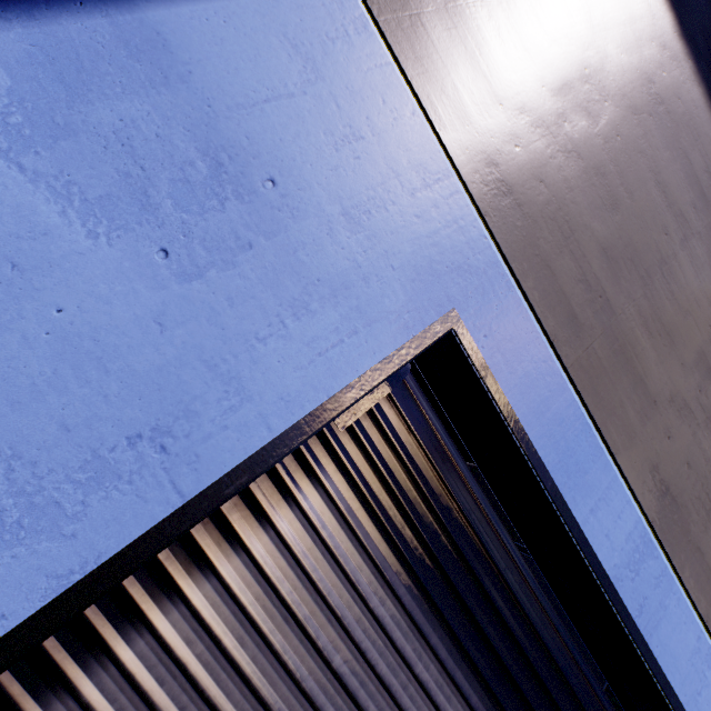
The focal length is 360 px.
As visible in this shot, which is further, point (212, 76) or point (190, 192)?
point (212, 76)

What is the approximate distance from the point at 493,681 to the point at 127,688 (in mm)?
1767

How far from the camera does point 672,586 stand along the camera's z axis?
206 centimetres

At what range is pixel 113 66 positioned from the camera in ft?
4.02

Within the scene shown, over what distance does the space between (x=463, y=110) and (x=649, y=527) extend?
2560 mm

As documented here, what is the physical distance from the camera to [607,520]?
75.4 inches

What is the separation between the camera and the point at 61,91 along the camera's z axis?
45.4 inches

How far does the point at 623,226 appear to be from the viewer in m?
2.31

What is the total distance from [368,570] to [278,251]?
59.6 inches

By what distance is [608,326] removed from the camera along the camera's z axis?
212 centimetres

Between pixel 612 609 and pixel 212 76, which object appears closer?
pixel 212 76

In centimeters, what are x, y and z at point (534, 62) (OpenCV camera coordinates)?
(109, -178, 216)

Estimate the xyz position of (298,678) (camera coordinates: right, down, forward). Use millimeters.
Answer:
(-246, 1386, 1526)

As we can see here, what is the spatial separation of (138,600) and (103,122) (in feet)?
5.61

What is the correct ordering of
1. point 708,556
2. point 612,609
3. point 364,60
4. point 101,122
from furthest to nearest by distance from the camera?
point 708,556 → point 612,609 → point 364,60 → point 101,122

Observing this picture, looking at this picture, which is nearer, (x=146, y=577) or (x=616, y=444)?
(x=146, y=577)

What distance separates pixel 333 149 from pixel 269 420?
1.17 m

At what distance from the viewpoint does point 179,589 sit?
1396 millimetres

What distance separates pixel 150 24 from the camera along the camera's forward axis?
129cm

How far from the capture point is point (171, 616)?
1.38 metres

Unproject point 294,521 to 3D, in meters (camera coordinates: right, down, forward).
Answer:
(-0.27, 0.75, 1.60)

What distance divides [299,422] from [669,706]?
8.55ft

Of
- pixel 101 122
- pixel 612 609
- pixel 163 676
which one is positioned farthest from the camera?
pixel 612 609
